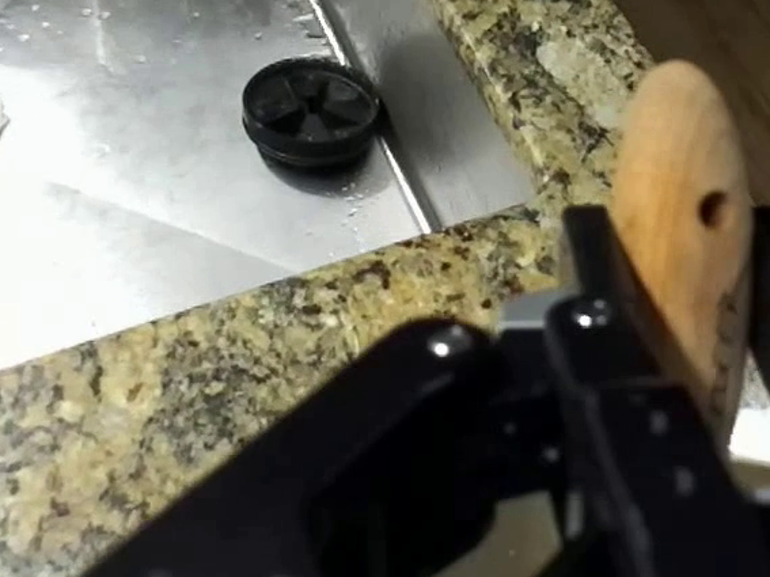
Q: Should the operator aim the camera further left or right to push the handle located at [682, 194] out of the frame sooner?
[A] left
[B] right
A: A
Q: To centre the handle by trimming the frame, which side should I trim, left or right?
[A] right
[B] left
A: B
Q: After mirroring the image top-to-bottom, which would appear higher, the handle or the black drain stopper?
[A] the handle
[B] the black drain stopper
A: A
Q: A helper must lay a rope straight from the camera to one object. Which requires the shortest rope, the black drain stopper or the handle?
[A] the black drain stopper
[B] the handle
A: B
